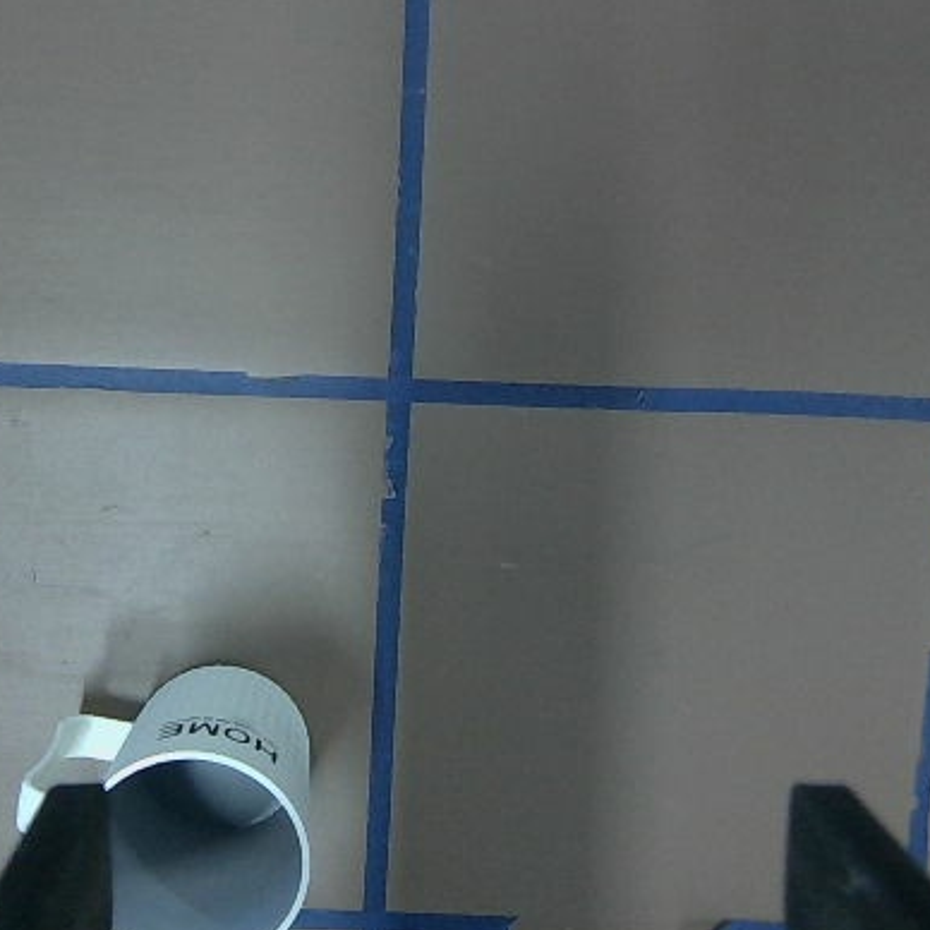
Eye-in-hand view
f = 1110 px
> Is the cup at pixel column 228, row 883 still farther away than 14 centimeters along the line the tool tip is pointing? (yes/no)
yes
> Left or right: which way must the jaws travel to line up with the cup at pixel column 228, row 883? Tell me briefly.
My answer: left.
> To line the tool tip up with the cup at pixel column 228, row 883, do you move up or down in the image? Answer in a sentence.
The answer is down.
